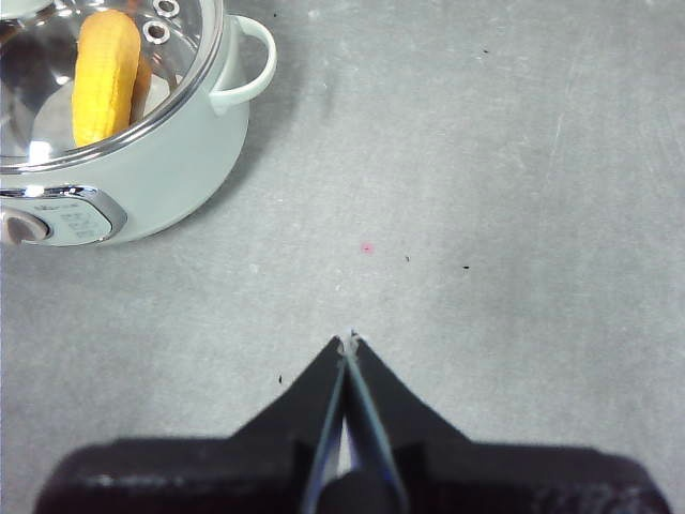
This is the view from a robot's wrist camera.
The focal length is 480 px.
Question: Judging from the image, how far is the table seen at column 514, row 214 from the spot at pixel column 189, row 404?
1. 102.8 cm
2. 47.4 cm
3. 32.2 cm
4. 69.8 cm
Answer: 3

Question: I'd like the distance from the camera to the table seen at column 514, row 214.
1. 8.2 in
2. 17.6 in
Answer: 2

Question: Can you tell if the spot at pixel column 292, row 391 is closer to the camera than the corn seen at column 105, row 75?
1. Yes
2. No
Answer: 1

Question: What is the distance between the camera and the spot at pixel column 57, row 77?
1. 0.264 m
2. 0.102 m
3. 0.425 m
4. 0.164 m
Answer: 3

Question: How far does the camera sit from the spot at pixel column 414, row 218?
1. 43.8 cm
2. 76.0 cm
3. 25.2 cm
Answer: 1

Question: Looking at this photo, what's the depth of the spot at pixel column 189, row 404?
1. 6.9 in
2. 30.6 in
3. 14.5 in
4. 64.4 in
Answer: 3

